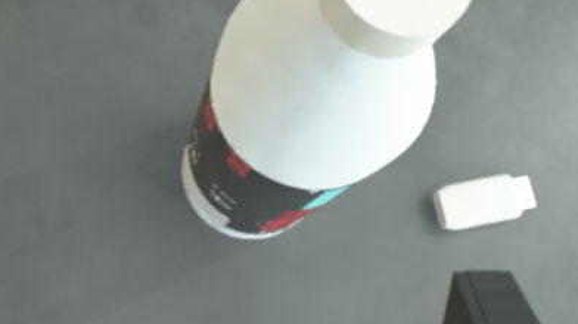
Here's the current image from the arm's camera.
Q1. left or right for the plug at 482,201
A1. right

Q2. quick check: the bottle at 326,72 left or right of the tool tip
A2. right

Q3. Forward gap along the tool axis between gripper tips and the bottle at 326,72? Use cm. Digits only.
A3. 6.8

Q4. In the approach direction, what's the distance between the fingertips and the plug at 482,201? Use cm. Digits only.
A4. 19.1

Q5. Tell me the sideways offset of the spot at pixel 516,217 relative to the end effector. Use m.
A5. 0.143 right

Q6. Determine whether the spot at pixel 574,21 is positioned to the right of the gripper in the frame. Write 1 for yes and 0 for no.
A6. 1

